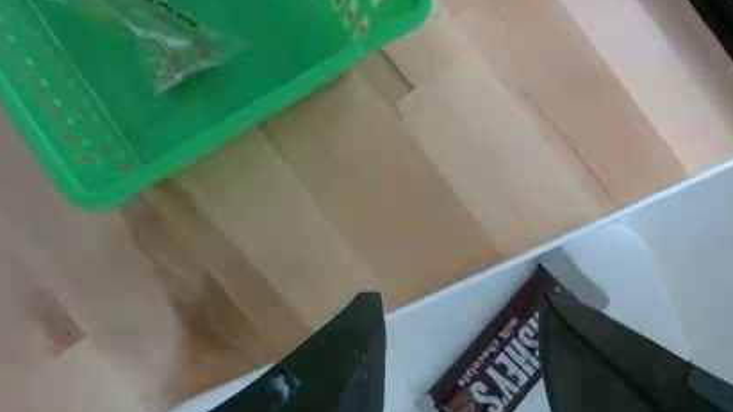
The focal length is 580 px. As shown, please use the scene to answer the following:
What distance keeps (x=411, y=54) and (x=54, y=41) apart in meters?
0.12

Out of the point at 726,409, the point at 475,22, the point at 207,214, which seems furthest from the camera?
the point at 475,22

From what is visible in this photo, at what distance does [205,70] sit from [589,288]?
161 mm

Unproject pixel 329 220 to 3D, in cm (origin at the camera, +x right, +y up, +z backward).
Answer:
(-1.3, -0.5, -21.5)

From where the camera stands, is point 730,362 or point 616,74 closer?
point 730,362

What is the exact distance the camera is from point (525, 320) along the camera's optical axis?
0.674 ft

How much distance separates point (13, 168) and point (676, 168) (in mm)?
249

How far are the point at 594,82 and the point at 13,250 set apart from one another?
0.730 ft

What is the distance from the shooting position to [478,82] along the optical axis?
0.23 meters

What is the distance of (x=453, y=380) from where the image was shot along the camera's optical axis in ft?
0.66

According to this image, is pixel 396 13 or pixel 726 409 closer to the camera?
pixel 726 409

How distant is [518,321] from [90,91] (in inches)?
6.61

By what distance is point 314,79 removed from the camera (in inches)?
6.43

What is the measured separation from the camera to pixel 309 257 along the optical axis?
0.21m

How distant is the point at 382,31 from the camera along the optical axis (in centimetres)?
16.8

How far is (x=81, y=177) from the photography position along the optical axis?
0.15 m

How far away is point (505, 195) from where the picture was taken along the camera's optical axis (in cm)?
22.4

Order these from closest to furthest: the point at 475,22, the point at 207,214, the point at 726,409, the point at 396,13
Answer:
the point at 726,409, the point at 396,13, the point at 207,214, the point at 475,22

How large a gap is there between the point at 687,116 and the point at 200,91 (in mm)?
196

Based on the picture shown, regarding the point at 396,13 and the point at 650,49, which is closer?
the point at 396,13

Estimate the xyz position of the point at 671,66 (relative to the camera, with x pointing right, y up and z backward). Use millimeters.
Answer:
(131, 60, -240)

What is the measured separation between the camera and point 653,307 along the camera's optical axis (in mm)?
219

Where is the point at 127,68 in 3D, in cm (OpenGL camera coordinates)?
(-8.1, 4.7, -21.0)
